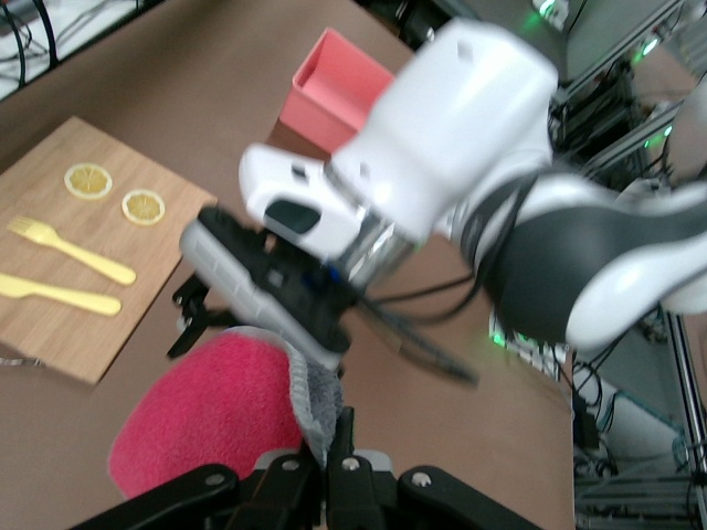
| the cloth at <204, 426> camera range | 15.9 centimeters |
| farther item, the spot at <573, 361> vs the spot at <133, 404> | the spot at <573, 361> |
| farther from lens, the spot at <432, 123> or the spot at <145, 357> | the spot at <145, 357> |
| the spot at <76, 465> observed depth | 48.9 centimeters |
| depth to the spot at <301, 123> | 91.4 centimeters |
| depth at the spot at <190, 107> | 80.8 centimeters |
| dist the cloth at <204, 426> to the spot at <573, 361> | 112.2 centimeters |
